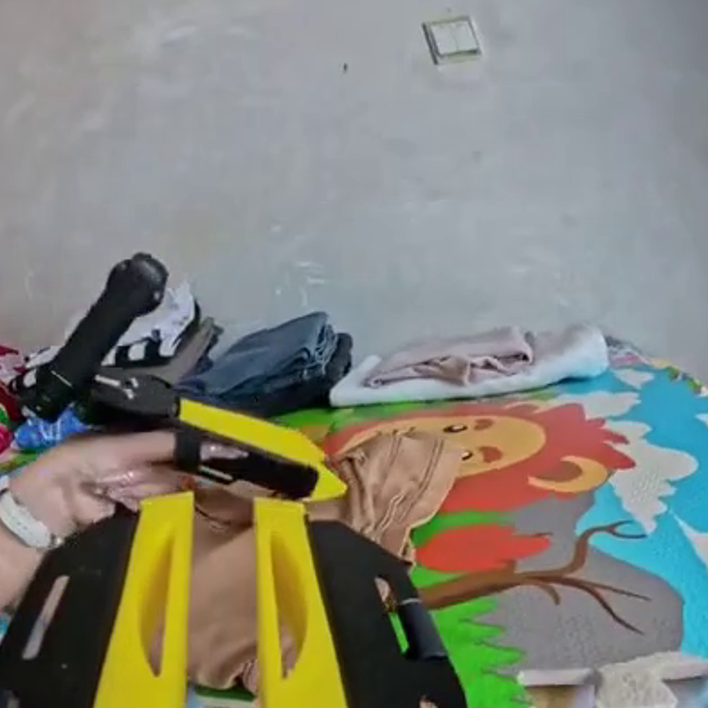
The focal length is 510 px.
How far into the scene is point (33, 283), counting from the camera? Its depth is about 1342 millimeters.
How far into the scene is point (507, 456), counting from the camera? Its depth is about 579 millimeters.
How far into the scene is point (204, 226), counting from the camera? Its depth is about 1284 millimeters.
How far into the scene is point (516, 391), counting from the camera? Its depth is about 881 millimeters.
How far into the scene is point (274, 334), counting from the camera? Its depth is about 1194 millimeters.
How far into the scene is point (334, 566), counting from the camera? Its depth is about 90 millimeters.
